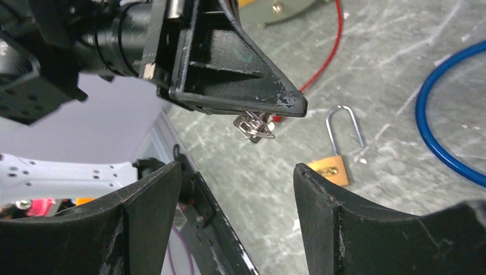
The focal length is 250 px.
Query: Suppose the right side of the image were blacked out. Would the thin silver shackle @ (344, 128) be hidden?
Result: yes
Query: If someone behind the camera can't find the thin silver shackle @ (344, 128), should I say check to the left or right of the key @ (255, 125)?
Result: right
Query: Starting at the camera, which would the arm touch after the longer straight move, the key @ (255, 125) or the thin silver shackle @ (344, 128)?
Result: the thin silver shackle
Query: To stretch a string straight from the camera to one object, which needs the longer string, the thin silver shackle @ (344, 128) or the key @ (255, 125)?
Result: the thin silver shackle
